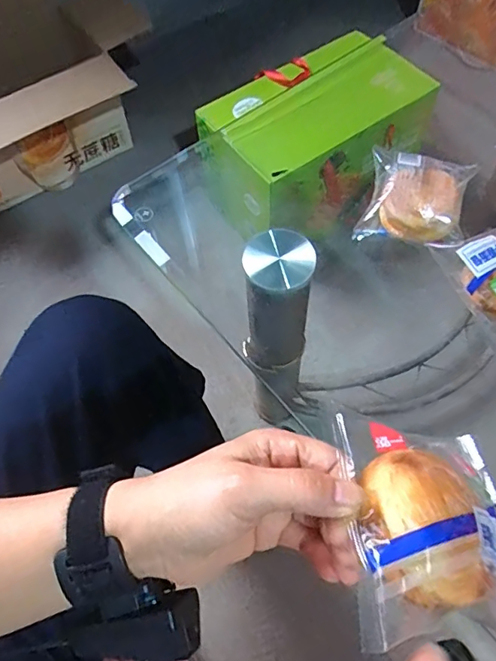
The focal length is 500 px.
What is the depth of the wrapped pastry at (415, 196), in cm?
51.0
